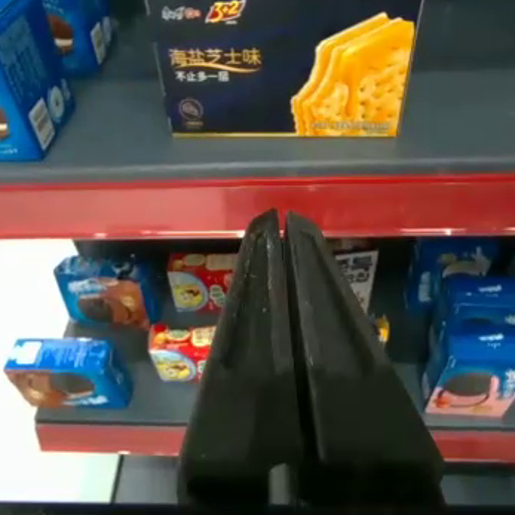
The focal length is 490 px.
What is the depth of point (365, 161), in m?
0.241
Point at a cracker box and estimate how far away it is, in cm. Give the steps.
Location: (285, 54)
Edge pixels: (158, 58), (410, 58)
Size in the image = 410 - 158 = 252 px
Real size ~ 12.0 cm
Distance = focal length * real size / size in the image = 490 * 12.0 / 252 = 23.3 cm
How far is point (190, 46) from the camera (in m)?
0.223
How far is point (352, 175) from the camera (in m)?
0.240
